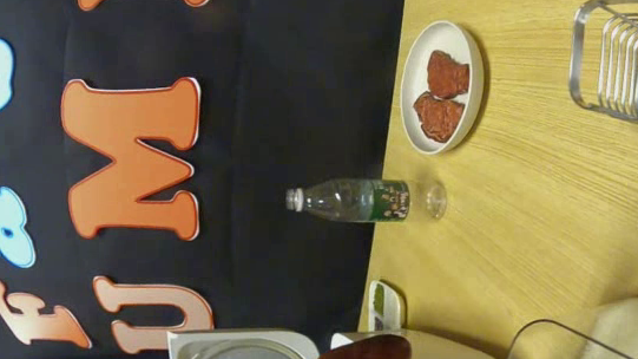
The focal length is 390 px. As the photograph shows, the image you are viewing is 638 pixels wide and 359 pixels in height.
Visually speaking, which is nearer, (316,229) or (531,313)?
(531,313)

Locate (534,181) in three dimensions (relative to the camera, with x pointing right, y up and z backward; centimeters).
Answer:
(22.6, 0.0, -35.0)

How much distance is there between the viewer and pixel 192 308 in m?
0.810

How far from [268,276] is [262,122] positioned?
15.29 inches

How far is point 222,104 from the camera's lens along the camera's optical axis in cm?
68.6

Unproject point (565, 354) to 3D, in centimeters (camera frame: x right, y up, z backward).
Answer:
(22.8, -18.4, -25.9)

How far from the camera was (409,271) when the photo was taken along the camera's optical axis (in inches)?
25.90

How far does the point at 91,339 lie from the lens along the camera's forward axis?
782 millimetres

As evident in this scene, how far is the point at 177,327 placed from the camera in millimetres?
821

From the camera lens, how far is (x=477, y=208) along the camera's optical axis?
45.9 centimetres

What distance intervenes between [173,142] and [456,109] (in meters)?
0.510

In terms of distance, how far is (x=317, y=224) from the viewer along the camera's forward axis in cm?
80.4

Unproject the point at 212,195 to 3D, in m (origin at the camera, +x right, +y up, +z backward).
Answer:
(-0.214, -0.035, -0.737)

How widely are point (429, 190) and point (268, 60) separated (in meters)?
0.407

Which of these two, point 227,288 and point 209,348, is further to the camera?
point 227,288

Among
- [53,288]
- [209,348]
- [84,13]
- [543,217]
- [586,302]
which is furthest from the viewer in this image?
[53,288]

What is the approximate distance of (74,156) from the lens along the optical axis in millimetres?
650

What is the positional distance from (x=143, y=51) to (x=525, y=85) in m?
0.638

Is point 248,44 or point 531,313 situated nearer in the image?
point 531,313

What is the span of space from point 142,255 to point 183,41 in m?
0.505

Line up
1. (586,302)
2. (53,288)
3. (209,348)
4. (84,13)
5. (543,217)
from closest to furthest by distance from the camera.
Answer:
(586,302) → (543,217) → (209,348) → (84,13) → (53,288)

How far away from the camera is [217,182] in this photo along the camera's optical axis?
0.731m

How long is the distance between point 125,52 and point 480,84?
0.617 metres
